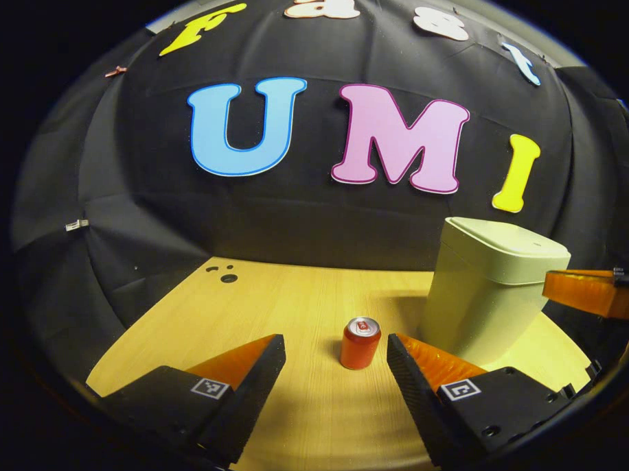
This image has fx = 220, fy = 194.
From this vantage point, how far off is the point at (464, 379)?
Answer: 63 mm
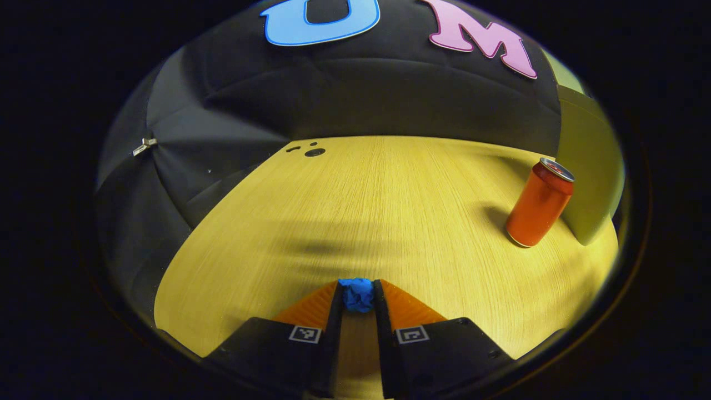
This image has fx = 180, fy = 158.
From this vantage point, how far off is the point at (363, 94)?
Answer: 362 mm
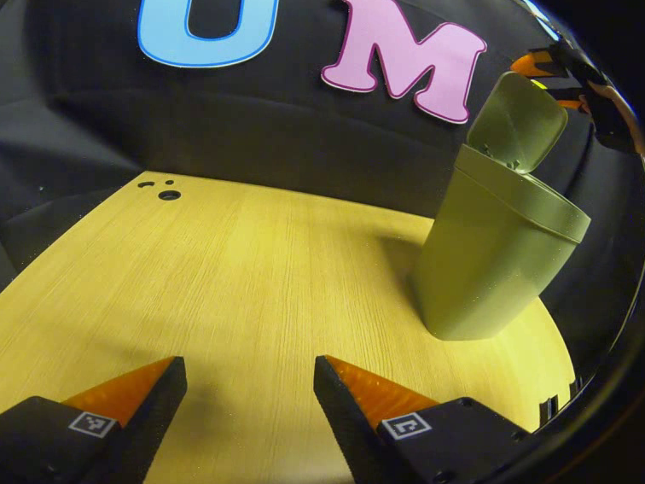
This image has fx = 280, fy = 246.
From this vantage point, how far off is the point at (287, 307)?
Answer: 374 mm
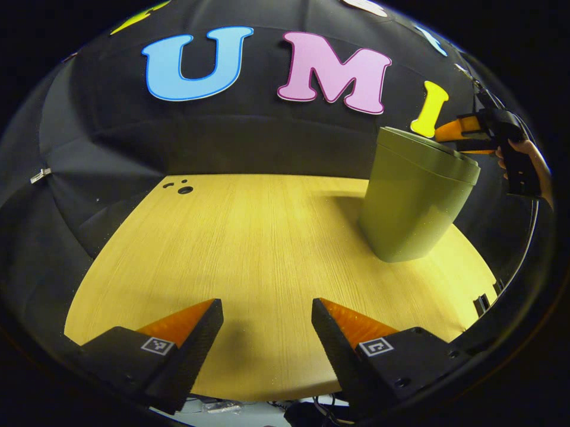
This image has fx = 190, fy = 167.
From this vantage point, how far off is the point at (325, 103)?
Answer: 478 mm
